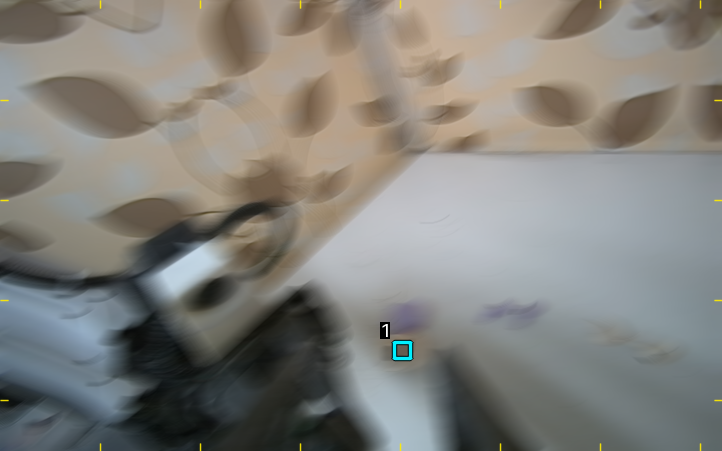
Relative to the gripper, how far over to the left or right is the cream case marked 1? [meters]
right 0.046
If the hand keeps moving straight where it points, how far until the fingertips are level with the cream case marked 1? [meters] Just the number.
0.166
